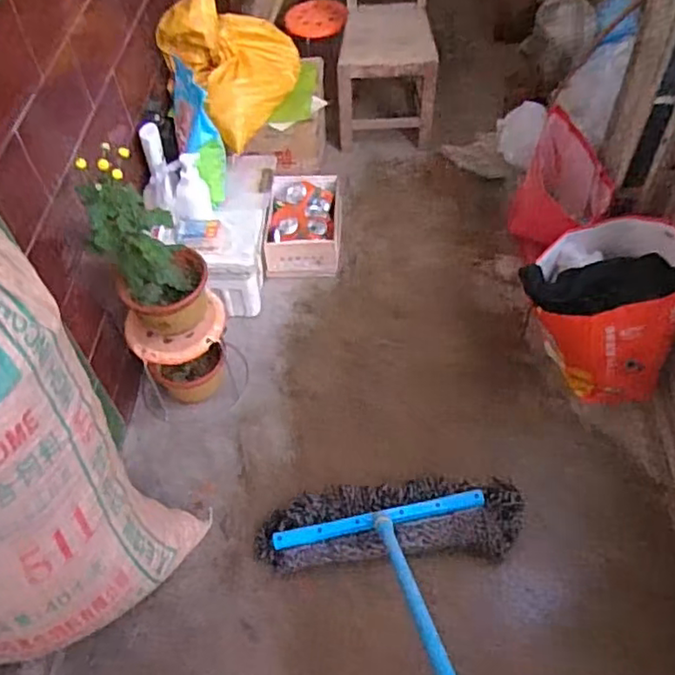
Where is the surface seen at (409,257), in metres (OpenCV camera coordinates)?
(0.191, -0.211, 1.722)

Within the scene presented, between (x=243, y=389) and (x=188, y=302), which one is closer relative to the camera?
(x=188, y=302)

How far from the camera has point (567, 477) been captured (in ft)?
4.241

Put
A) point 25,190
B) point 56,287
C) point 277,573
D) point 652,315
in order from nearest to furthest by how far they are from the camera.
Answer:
point 25,190, point 56,287, point 277,573, point 652,315

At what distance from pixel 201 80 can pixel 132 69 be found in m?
0.204

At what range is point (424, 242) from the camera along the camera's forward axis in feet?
5.813

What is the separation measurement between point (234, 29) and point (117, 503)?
114.4cm

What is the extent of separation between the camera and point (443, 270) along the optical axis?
163.8cm

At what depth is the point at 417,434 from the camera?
4.501 feet

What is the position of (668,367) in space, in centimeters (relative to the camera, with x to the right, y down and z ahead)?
(71.7, 6.8, 139.6)

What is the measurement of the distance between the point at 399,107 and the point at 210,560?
154.0cm

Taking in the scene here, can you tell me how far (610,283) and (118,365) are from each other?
3.636 feet

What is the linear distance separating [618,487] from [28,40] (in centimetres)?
134.5

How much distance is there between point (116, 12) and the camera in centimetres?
127.7

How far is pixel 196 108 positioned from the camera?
55.57 inches

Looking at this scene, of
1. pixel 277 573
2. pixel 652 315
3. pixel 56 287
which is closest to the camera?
pixel 56 287

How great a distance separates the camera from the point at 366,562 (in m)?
1.207

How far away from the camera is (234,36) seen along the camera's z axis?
60.77 inches

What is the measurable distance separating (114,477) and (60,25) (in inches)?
30.46

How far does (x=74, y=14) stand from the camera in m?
1.139

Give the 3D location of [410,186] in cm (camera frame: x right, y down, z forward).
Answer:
(20.3, -42.2, 181.8)

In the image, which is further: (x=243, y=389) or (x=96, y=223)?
(x=243, y=389)
